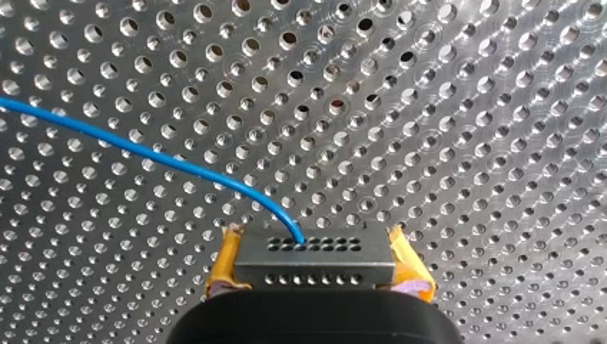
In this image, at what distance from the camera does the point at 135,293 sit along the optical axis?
0.33 m

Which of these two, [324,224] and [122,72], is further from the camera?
[324,224]

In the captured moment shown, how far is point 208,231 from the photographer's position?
0.30m

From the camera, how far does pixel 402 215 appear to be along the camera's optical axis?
28.2 cm

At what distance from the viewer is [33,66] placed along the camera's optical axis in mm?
238

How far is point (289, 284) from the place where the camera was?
4.42 inches

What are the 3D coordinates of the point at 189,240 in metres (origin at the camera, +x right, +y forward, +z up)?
(-0.081, 0.301, -0.039)

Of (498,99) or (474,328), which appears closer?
(498,99)

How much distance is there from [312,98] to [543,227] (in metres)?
0.17

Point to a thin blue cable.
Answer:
(145, 152)

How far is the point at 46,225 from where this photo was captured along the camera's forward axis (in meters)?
0.30

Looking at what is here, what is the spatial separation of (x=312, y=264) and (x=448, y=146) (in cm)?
17.2

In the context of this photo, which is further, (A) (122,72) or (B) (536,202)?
(B) (536,202)

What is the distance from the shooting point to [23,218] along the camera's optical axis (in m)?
0.30

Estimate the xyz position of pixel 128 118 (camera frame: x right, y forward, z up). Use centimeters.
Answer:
(-10.3, 25.2, 3.8)

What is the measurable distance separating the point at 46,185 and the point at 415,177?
237 millimetres

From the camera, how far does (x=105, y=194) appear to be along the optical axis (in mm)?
286

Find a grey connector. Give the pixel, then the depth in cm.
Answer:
[315, 251], 11.3 cm

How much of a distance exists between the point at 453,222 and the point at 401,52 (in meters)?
0.12
